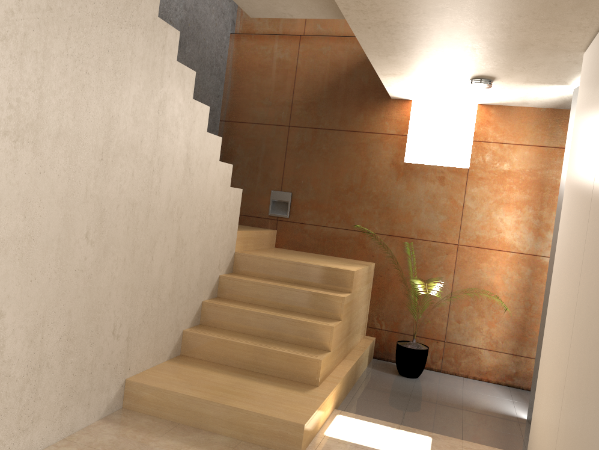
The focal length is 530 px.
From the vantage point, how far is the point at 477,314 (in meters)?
4.92

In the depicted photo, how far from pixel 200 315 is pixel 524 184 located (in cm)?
306

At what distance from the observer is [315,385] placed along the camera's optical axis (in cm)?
357

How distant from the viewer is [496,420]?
3938 mm

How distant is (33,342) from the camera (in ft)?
8.17

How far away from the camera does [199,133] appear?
3.71 m

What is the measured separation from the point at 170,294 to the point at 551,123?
11.8 feet

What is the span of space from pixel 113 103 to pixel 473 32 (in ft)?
6.87

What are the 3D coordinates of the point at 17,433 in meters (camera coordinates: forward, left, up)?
(2.47, 1.31, -0.96)

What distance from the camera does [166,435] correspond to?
2959 mm

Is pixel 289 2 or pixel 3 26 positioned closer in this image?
pixel 3 26

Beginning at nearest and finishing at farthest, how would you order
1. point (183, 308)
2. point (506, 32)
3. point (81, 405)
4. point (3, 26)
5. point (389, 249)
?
1. point (3, 26)
2. point (81, 405)
3. point (506, 32)
4. point (183, 308)
5. point (389, 249)

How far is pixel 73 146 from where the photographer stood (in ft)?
8.43

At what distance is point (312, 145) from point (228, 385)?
9.14 feet

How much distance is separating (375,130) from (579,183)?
2588 millimetres

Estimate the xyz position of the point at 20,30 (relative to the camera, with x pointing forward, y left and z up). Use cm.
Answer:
(219, 115, 80)

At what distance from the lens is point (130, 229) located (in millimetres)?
3091

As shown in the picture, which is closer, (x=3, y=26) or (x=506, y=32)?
(x=3, y=26)

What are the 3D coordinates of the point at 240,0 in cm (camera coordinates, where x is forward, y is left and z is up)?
(392, 43, 165)

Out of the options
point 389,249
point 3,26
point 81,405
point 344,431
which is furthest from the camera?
point 389,249

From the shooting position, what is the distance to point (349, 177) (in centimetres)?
528

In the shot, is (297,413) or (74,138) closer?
(74,138)

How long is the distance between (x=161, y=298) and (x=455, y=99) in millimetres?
3147
